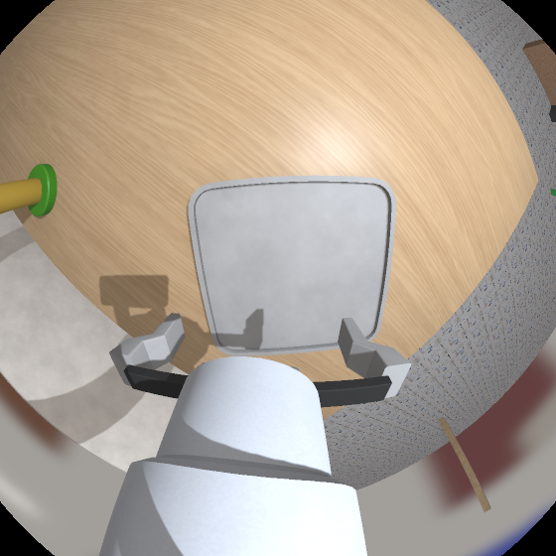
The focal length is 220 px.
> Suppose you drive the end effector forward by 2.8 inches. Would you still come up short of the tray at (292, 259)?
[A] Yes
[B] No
[A] Yes
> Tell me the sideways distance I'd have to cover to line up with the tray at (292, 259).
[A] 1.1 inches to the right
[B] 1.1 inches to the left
[A] 1.1 inches to the right
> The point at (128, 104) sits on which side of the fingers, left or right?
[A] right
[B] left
[B] left
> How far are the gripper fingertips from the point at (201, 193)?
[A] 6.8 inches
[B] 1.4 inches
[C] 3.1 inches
[A] 6.8 inches
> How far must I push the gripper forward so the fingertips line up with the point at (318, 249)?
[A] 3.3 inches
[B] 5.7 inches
[B] 5.7 inches
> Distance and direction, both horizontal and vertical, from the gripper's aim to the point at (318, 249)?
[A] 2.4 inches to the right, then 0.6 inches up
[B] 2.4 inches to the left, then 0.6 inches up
[A] 2.4 inches to the right, then 0.6 inches up
